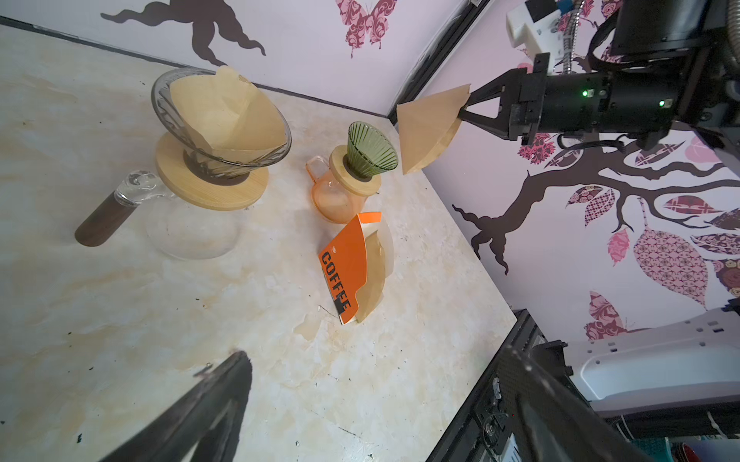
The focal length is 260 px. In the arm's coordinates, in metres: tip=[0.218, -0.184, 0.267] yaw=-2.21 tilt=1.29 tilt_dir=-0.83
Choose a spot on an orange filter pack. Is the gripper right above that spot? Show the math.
Orange filter pack: at (344, 267)
Going straight down, the gripper lands at: (227, 442)
Gap right in the image ≈ 0.084 m
Gap up in the image ≈ 0.188 m
Image right, in the arm's axes = (cos(yaw), sin(yaw)) = (cos(-2.21), sin(-2.21)) = (-0.597, -0.803)
Image up, in the arm's axes = (-sin(yaw), cos(yaw)) = (0.803, -0.597)
Move = gap right × image right + gap up × image up = 0.084 × (-0.597, -0.803) + 0.188 × (0.803, -0.597) = (0.101, -0.180) m
New position = tip + move = (0.218, -0.184) + (0.101, -0.180) = (0.319, -0.364) m
Distance to move = √(0.101² + (-0.180)²) = 0.206 m
Lined up (within 0.02 m)? 0.206 ≥ 0.02, so no
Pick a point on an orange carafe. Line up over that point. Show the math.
Orange carafe: at (335, 200)
Going straight down, the gripper lands at: (227, 442)
Gap right in the image ≈ 0.057 m
Gap up in the image ≈ 0.311 m
Image right, in the arm's axes = (cos(yaw), sin(yaw)) = (cos(-2.21), sin(-2.21)) = (-0.597, -0.803)
Image up, in the arm's axes = (-sin(yaw), cos(yaw)) = (0.803, -0.597)
Move = gap right × image right + gap up × image up = 0.057 × (-0.597, -0.803) + 0.311 × (0.803, -0.597) = (0.216, -0.231) m
New position = tip + move = (0.218, -0.184) + (0.216, -0.231) = (0.434, -0.415) m
Distance to move = √(0.216² + (-0.231)²) = 0.316 m
Already lined up (within 0.02 m)? 0.316 ≥ 0.02, so no
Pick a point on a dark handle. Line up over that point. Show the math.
Dark handle: at (104, 224)
Going straight down, the gripper lands at: (227, 442)
Gap right in the image ≈ -0.166 m
Gap up in the image ≈ 0.132 m
Image right, in the arm's axes = (cos(yaw), sin(yaw)) = (cos(-2.21), sin(-2.21)) = (-0.597, -0.803)
Image up, in the arm's axes = (-sin(yaw), cos(yaw)) = (0.803, -0.597)
Move = gap right × image right + gap up × image up = -0.166 × (-0.597, -0.803) + 0.132 × (0.803, -0.597) = (0.205, 0.054) m
New position = tip + move = (0.218, -0.184) + (0.205, 0.054) = (0.423, -0.130) m
Distance to move = √(0.205² + 0.054²) = 0.212 m
Already lined up (within 0.02 m)? 0.212 ≥ 0.02, so no
